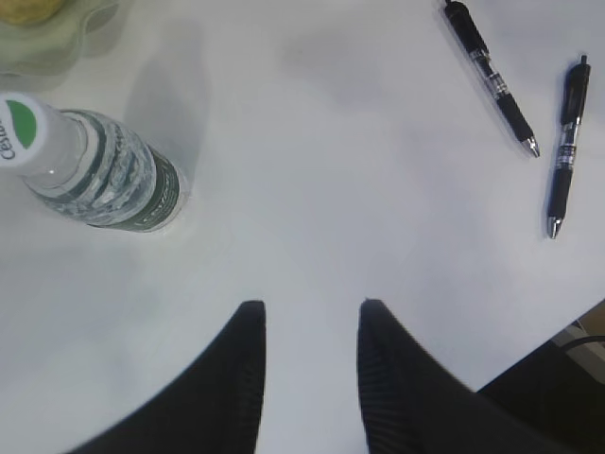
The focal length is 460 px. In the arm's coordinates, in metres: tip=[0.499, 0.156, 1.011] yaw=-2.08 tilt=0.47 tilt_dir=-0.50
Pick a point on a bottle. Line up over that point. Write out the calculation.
Bottle: at (85, 165)
Spot straight below the gripper: (307, 283)
Gap right in the picture: about -0.109 m
Gap up in the picture: about 0.063 m
Picture right, in the arm's axes = (cos(yaw), sin(yaw)) = (cos(-2.08), sin(-2.08)) = (-0.487, -0.873)
Picture up, in the arm's axes = (-sin(yaw), cos(yaw)) = (0.873, -0.487)
Move = gap right * picture right + gap up * picture up = -0.109 * (-0.487, -0.873) + 0.063 * (0.873, -0.487) = (0.108, 0.064) m
New position = tip + move = (0.499, 0.156) + (0.108, 0.064) = (0.607, 0.220) m
Length of the move = sqrt(0.108^2 + 0.064^2) = 0.126 m
Already lined up (within 0.02 m)? 0.126 >= 0.02, so no
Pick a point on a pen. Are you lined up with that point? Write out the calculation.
Pen: at (577, 80)
Spot straight below the gripper: (307, 283)
Gap right in the picture: about 0.210 m
Gap up in the picture: about 0.160 m
Picture right, in the arm's axes = (cos(yaw), sin(yaw)) = (cos(-2.08), sin(-2.08)) = (-0.487, -0.873)
Picture up, in the arm's axes = (-sin(yaw), cos(yaw)) = (0.873, -0.487)
Move = gap right * picture right + gap up * picture up = 0.210 * (-0.487, -0.873) + 0.160 * (0.873, -0.487) = (0.037, -0.261) m
New position = tip + move = (0.499, 0.156) + (0.037, -0.261) = (0.536, -0.105) m
Length of the move = sqrt(0.037^2 + (-0.261)^2) = 0.264 m
Lined up (within 0.02 m)? 0.264 >= 0.02, so no
